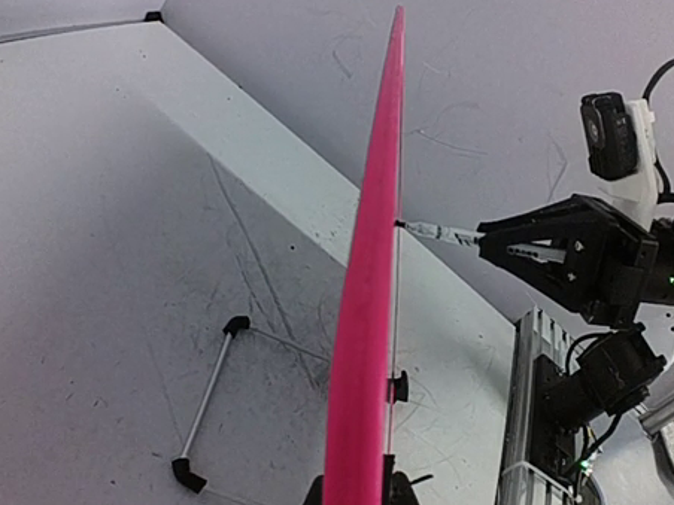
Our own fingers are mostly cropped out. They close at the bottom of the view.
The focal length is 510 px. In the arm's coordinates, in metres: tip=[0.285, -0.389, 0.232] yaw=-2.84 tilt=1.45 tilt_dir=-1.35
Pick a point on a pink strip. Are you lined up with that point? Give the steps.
Pink strip: pixel (361, 356)
Where the gripper would land if lowered straight down: below the image
Error right in the image ~ -0.027 m
Error up in the image ~ -0.007 m (measured parallel to the ground, though from here the point appears above the landing spot)
Image right, in the arm's axes = (cos(yaw), sin(yaw)) = (cos(-2.84), sin(-2.84)) = (-0.955, -0.297)
Image up, in the arm's axes = (-sin(yaw), cos(yaw)) = (0.297, -0.955)
Move = error right * image right + error up * image up = -0.027 * (-0.955, -0.297) + (-0.007) * (0.297, -0.955) = (0.024, 0.015) m
Target = tip + move = (0.285, -0.389) + (0.024, 0.015) = (0.309, -0.374) m
Distance to move = sqrt(0.024**2 + 0.015**2) = 0.028 m
Lined up (within 0.02 m)? 0.028 >= 0.02, so no
